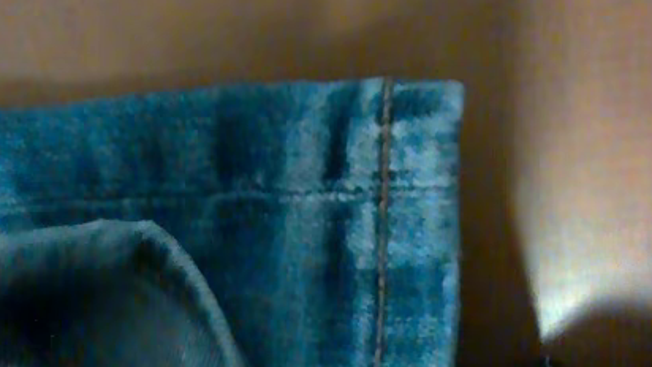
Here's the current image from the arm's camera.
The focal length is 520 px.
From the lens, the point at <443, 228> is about 3.3 in away.
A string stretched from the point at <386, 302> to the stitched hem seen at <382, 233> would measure 0.5 in.
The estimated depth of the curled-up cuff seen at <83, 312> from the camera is 3.4 in.
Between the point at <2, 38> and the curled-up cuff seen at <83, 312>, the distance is 2.0 in.
